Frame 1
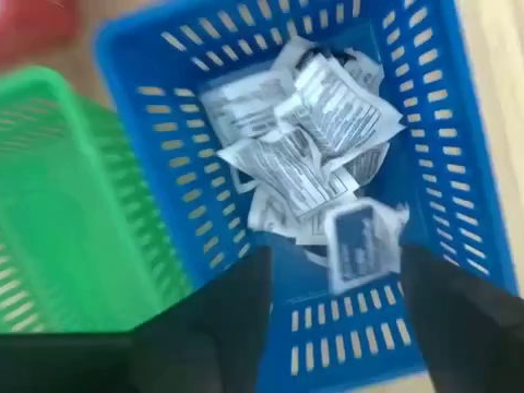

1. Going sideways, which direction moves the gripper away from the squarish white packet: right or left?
Left
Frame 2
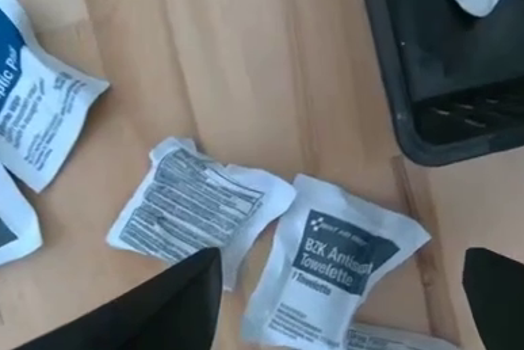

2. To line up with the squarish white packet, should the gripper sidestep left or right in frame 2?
Left
